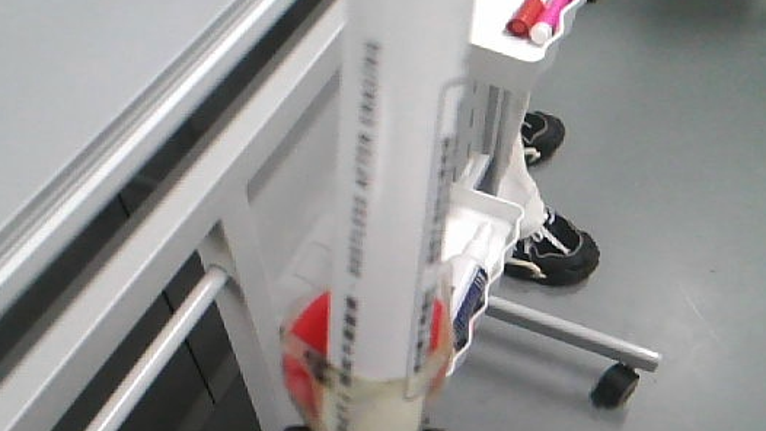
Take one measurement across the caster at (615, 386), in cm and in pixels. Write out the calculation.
Real span ≈ 7.4 cm
Edge pixels: (602, 407), (628, 367)
Span in pixels = √((628 - 602)² + (407 - 367)²) = 48 px
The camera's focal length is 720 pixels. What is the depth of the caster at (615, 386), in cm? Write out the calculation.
Distance from the camera = focal length · real span / span in pixels = 720 · 7.4 / 48 = 111.0 cm
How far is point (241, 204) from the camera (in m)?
0.30
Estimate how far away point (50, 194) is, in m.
0.21
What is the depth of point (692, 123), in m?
1.45
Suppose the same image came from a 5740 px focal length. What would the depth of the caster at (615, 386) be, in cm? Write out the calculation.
Distance from the camera = focal length · real span / span in pixels = 5740 · 7.4 / 48 = 884.9 cm
